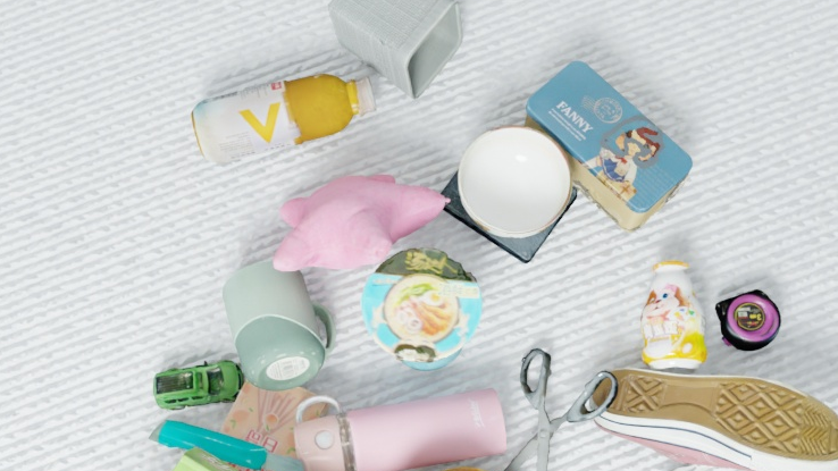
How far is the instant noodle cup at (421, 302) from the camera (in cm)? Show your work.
Opposite edges: (424, 248), (424, 371)
Real size ≈ 11.9 cm
Size in pixels = 371 − 248 = 123 px
Focal length ≈ 1040 px
Distance = focal length × real size / size in pixels = 1040 × 11.9 / 123 = 100.6 cm
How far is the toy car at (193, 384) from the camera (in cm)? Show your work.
Opposite edges: (153, 391), (244, 378)
Real size ≈ 9.2 cm
Size in pixels = √((244 − 153)² + (391 − 378)²) = 92 px
Distance = focal length × real size / size in pixels = 1040 × 9.2 / 92 = 104.0 cm
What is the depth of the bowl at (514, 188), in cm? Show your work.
Opposite edges: (458, 182), (572, 182)
Real size ≈ 11.5 cm
Size in pixels = 572 − 458 = 114 px
Distance = focal length × real size / size in pixels = 1040 × 11.5 / 114 = 104.9 cm
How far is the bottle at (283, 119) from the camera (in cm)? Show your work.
Opposite edges: (195, 136), (372, 90)
Real size ≈ 19.2 cm
Size in pixels = √((372 − 195)² + (136 − 90)²) = 183 px
Distance = focal length × real size / size in pixels = 1040 × 19.2 / 183 = 109.1 cm
